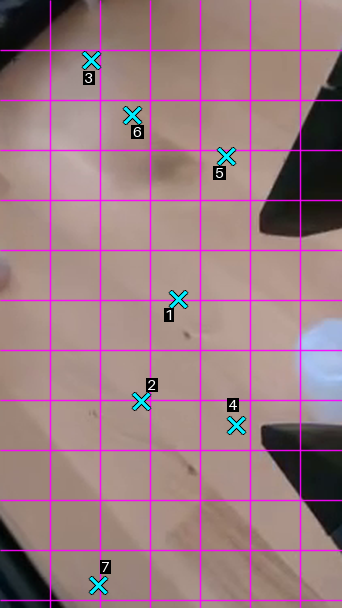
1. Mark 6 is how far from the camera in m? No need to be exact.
approximately 0.39 metres
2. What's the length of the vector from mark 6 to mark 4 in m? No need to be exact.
approximately 0.24 metres
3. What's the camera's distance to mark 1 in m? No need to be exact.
approximately 0.31 metres
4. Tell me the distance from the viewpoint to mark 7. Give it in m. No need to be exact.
approximately 0.26 metres
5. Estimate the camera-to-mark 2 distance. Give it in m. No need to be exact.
approximately 0.29 metres
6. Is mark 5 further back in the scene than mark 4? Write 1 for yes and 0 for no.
1
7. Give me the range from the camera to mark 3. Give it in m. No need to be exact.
approximately 0.43 metres
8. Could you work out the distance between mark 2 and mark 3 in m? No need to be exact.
approximately 0.28 metres
